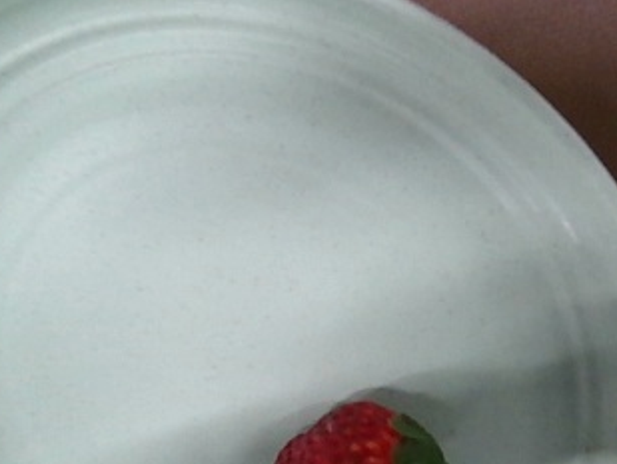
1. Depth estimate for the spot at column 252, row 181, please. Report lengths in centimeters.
It's 16.3 cm away.
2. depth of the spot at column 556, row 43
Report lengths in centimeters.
14.3 cm.
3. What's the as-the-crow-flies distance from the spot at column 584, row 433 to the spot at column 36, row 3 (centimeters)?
Around 13.4 cm.
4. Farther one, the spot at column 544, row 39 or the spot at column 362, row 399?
That's the spot at column 362, row 399.
